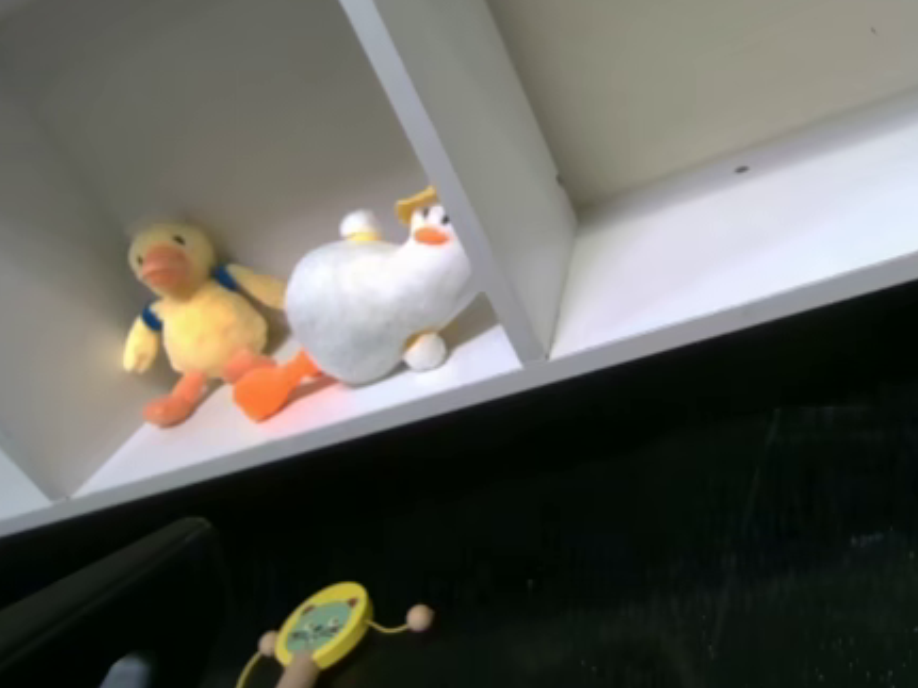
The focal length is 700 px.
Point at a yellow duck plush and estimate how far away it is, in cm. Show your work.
Pixel: (203, 320)
Edge pixels: (200, 399), (208, 237)
Size in pixels = sqrt((208 - 200)^2 + (399 - 237)^2) = 162 px
Physical size: about 10.8 cm
Depth = focal length * physical size / size in pixels = 700 * 10.8 / 162 = 46.7 cm
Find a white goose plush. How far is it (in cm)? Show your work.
Pixel: (378, 292)
Edge pixels: (324, 245), (369, 383)
Size in pixels = sqrt((369 - 324)^2 + (383 - 245)^2) = 145 px
Physical size: about 7.6 cm
Depth = focal length * physical size / size in pixels = 700 * 7.6 / 145 = 36.7 cm
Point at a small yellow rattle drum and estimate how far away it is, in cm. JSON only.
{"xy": [326, 627], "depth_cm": 34.0}
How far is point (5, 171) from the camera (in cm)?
42.9
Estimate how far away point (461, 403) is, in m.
0.338
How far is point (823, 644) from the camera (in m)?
0.250
